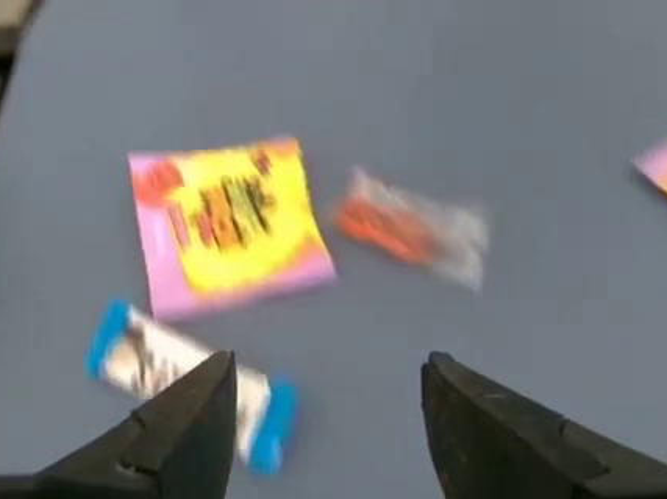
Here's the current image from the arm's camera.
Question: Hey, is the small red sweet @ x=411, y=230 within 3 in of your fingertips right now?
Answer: No.

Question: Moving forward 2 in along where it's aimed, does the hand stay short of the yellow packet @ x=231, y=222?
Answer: Yes.

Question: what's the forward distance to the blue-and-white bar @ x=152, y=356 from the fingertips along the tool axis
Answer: 3.2 in.

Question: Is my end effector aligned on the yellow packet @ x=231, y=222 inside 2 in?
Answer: Yes.

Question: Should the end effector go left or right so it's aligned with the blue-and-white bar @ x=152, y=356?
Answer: Left.

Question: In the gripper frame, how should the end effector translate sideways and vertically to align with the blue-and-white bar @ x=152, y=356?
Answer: Left: 2.5 in; down: 1.6 in.

